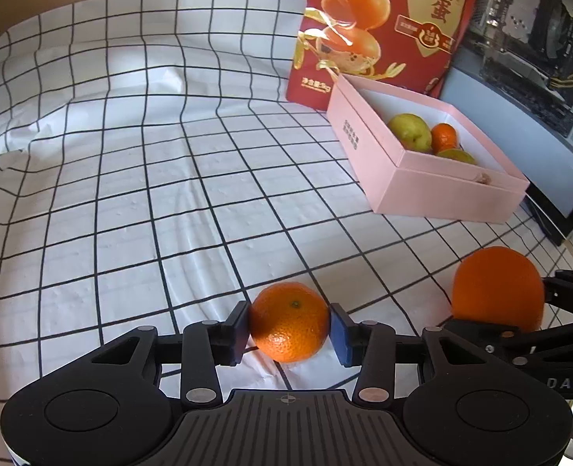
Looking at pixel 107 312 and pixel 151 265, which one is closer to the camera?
pixel 107 312

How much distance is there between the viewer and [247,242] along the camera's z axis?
0.208 metres

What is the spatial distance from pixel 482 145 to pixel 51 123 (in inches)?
21.00

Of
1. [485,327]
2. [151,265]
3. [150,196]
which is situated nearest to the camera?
[485,327]

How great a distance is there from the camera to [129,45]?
256 millimetres

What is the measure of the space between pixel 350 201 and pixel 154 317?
188 mm

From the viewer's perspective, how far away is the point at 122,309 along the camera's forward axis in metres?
0.155

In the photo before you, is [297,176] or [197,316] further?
[297,176]

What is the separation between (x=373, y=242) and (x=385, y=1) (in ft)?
1.029

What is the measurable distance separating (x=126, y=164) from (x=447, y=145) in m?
0.383

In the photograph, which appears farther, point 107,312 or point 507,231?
point 507,231

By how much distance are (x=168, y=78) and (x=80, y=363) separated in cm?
31.8

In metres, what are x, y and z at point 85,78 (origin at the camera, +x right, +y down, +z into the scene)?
(-0.233, -0.182, 0.246)

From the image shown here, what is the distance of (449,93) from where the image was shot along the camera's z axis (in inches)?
16.43

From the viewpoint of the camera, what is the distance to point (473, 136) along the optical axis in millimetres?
338

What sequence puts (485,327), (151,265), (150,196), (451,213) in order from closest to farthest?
(485,327), (151,265), (150,196), (451,213)

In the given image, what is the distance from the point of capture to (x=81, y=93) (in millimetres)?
252

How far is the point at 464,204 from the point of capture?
258mm

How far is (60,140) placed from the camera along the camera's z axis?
0.771 feet

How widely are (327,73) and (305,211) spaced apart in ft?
0.764

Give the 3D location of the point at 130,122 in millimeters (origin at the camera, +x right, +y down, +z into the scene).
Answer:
(-173, -124, 276)

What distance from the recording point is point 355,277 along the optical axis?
0.664ft

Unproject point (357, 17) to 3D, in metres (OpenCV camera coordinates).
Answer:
(0.090, -0.277, 0.294)
